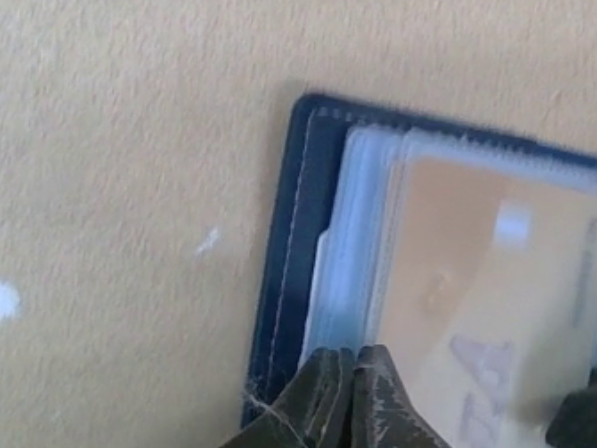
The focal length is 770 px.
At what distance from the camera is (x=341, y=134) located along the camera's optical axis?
0.158 meters

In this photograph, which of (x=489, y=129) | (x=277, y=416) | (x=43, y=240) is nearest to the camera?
(x=277, y=416)

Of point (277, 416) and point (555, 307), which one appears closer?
point (277, 416)

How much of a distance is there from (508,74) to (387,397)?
0.300 ft

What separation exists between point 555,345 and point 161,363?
8.8cm

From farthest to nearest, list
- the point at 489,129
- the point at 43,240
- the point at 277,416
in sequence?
the point at 489,129, the point at 43,240, the point at 277,416

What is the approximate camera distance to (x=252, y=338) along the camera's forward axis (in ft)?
0.507

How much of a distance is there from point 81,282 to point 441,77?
8.5 centimetres

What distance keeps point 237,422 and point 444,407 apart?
44 mm

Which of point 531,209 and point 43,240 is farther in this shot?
point 531,209

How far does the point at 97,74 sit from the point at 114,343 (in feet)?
0.162

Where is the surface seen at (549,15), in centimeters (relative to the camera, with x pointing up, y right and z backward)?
(4.9, 5.9, -17.4)

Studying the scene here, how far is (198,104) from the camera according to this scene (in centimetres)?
15.0

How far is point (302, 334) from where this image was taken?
0.511 feet

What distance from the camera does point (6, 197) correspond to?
14.0cm

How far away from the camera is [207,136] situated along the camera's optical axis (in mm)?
150

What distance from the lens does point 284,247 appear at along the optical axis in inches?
6.10

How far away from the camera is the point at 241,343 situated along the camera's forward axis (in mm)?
154

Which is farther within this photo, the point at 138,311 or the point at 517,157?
the point at 517,157

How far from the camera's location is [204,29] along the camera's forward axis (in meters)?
0.149

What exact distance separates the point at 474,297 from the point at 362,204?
33 mm

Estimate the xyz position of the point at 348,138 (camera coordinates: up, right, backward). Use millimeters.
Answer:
(17, 11, -158)

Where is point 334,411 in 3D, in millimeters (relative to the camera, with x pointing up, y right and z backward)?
(-26, 5, -106)
